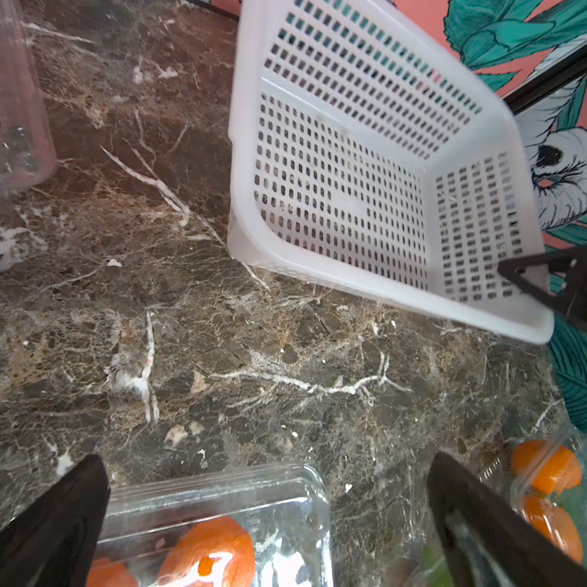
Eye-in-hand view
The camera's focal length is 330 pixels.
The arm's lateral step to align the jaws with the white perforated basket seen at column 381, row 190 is 6 inches right.
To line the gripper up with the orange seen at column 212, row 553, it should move 1 inch left and 5 inches down.
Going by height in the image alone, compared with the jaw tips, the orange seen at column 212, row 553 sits lower.
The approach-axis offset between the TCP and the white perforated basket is 14 inches.
